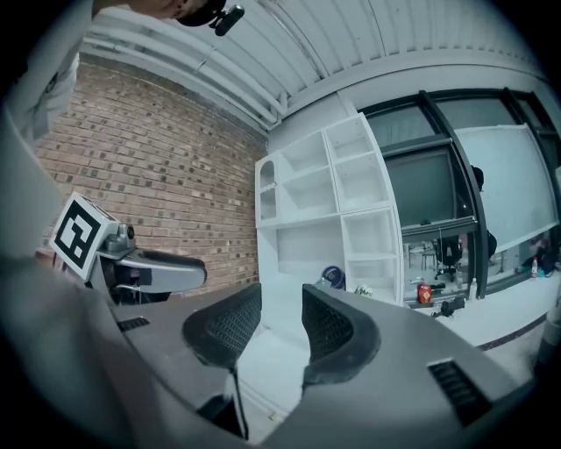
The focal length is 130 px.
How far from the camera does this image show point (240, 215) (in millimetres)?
1201

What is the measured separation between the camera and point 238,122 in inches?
52.37

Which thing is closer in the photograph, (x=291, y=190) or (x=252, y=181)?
(x=291, y=190)

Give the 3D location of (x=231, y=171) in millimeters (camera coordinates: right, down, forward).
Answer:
(-462, -470, 1183)

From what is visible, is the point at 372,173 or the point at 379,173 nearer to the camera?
the point at 379,173

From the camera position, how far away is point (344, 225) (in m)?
0.720

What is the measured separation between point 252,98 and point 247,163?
697 mm

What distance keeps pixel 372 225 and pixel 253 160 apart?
1359mm

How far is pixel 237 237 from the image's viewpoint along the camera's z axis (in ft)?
3.754

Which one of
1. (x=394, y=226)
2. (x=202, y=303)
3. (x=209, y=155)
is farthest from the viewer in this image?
(x=209, y=155)

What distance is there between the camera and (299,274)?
3.863 ft

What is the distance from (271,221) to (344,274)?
653 mm

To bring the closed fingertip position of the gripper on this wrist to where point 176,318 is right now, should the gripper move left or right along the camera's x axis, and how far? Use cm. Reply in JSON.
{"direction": "left", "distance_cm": 4.6}

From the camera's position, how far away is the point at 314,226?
1140mm

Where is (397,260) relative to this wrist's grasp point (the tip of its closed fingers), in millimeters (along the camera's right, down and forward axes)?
(586, 142, 410)

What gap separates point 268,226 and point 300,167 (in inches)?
25.70

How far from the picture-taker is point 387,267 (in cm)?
74.3

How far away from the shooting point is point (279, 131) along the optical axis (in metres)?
1.612

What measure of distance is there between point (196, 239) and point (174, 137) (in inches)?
32.15

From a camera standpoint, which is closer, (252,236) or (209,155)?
(209,155)

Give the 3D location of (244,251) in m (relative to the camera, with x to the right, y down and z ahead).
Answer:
(-0.324, 0.281, 1.180)

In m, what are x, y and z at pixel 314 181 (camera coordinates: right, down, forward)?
(0.271, -0.310, 1.020)

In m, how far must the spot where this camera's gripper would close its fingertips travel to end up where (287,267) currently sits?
1.234

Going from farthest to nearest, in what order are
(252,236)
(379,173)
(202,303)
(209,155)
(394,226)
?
(252,236) → (209,155) → (379,173) → (394,226) → (202,303)

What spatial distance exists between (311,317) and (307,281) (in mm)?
1147

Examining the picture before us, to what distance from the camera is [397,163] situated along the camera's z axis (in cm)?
102.0

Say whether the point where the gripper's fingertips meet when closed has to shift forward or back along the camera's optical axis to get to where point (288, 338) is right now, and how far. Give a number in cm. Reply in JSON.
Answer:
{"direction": "forward", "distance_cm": 37.7}
